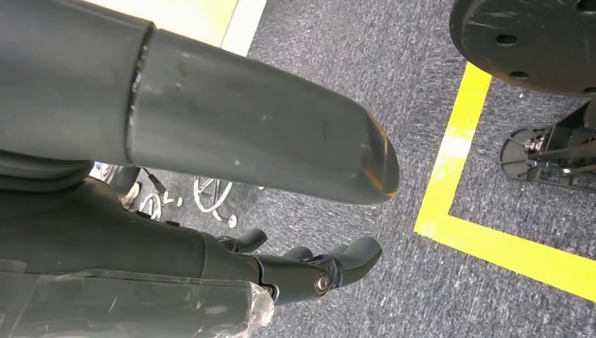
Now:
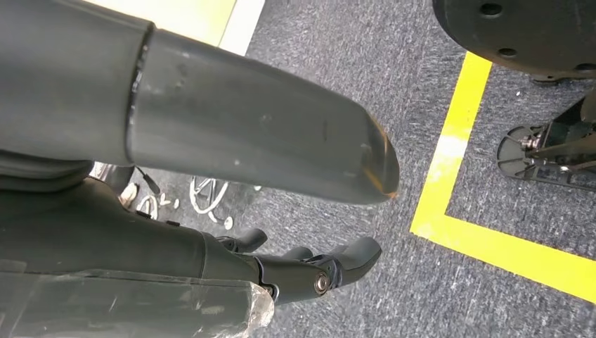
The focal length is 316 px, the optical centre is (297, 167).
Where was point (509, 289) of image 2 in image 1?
[511, 287]
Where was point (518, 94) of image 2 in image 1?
[521, 96]
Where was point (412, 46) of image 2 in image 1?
[416, 47]
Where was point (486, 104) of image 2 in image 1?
[490, 106]
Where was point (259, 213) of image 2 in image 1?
[263, 212]
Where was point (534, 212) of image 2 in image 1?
[536, 213]
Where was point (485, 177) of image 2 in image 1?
[488, 178]
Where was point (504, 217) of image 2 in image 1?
[506, 218]
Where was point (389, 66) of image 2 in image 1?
[392, 67]
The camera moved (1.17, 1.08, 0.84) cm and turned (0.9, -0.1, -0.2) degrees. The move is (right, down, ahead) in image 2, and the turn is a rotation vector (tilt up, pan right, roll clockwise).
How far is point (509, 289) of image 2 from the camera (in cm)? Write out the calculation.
Match in image 1: (511, 287)
Lens distortion: small
With the camera's turn undone = (511, 287) rotated by (-0.9, 0.1, 0.2) degrees = (513, 294)
Shift in y = 294 - 289 = 5 px, too small to triangulate
Depth by eye ≈ 45.8 cm
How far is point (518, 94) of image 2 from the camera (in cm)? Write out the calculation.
Match in image 1: (521, 96)
Lens distortion: small
With the camera's turn undone = (521, 96) rotated by (-0.9, 0.1, 0.2) degrees = (521, 102)
Shift in y = 102 - 94 = 8 px, too small to triangulate
Depth by eye ≈ 50.3 cm
